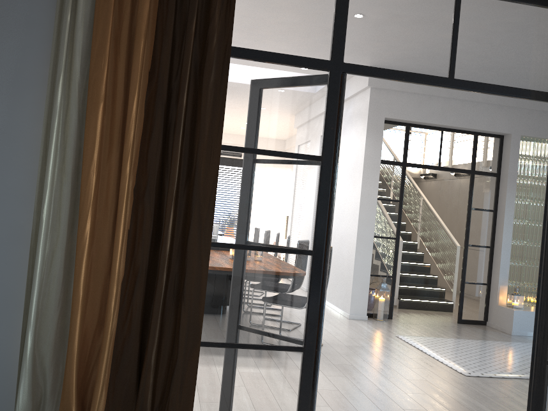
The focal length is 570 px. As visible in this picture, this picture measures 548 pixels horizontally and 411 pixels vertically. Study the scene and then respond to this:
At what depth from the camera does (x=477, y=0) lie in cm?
325

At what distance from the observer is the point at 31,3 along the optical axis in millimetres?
2595

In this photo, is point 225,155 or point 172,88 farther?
point 225,155

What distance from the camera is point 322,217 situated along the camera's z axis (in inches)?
121

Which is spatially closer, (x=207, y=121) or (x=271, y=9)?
(x=207, y=121)

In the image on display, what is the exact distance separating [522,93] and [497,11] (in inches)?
19.5

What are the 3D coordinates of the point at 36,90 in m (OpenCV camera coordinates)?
(-1.10, -0.53, 2.60)

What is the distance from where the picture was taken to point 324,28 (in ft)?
10.1

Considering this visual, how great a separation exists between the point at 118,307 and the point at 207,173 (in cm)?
74

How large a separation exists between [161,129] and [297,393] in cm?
158

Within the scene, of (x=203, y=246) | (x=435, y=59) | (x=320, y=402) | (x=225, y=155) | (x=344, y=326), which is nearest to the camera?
(x=203, y=246)

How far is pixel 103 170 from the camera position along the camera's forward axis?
2.59m

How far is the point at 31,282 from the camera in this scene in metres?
2.55

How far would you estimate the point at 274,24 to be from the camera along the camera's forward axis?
3.03 metres

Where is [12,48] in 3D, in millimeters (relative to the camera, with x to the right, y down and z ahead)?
(-1203, -723, 2581)

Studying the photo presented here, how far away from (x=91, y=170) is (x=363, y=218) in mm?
5379

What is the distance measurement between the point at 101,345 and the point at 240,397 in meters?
0.87

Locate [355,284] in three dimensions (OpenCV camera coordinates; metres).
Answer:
(1.07, 1.04, 7.50)

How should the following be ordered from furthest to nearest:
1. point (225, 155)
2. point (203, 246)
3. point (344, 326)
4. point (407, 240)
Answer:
1. point (407, 240)
2. point (344, 326)
3. point (225, 155)
4. point (203, 246)

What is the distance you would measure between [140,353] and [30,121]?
1.19m

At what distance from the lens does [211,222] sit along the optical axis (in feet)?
8.41

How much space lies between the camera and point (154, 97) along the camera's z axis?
261 centimetres

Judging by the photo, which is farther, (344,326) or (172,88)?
(344,326)
